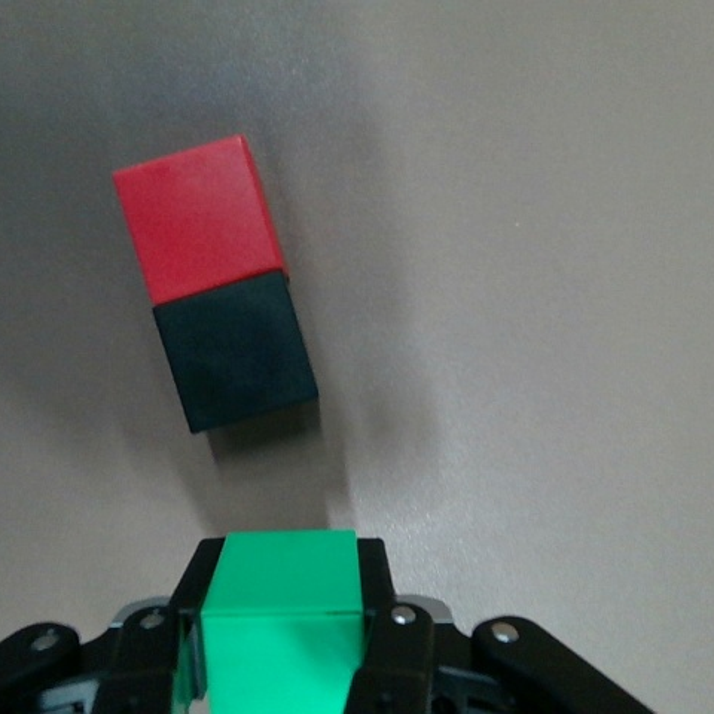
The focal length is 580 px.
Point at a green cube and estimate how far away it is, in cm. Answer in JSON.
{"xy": [281, 619], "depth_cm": 11.6}
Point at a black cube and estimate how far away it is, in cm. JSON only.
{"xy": [235, 353], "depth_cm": 14.4}
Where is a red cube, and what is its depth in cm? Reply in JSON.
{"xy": [200, 213], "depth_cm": 14.1}
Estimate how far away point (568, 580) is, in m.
0.19
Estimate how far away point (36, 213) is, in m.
0.17
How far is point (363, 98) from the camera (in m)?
0.18
